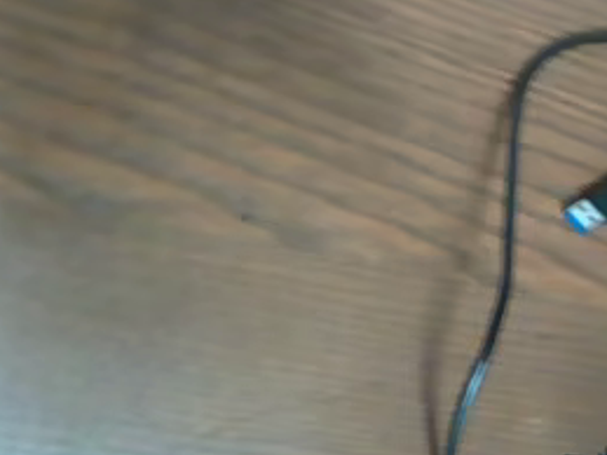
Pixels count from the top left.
How far from point (x=573, y=277) is point (x=455, y=345)? [centimeters] Answer: Straight line: 6.6 cm.
How far from point (x=130, y=78) is point (x=420, y=341)? [centimeters] Answer: Straight line: 15.6 cm.
How far from point (x=331, y=259) is point (x=319, y=139)? [centimeters] Answer: Straight line: 4.8 cm.
How far into the scene is point (x=336, y=12), counting from the camera? [centimeters] Answer: Looks like 31.1 cm.
Point (x=331, y=259) — depth? [centimeters] Answer: The camera is 30.4 cm from point (x=331, y=259).
